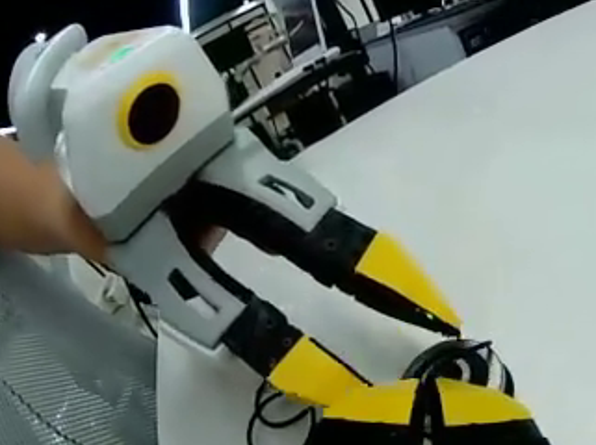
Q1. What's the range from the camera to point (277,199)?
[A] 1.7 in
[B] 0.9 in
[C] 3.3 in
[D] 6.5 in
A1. [D] 6.5 in

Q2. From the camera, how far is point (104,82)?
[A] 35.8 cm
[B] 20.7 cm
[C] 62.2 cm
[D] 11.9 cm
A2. [D] 11.9 cm

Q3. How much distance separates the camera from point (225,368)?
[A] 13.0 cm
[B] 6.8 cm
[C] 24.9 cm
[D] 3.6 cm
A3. [C] 24.9 cm

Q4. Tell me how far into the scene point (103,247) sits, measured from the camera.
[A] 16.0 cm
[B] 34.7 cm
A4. [A] 16.0 cm

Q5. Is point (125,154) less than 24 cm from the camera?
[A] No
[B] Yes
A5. [B] Yes

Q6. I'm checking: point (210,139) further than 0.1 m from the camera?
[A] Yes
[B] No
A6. [A] Yes

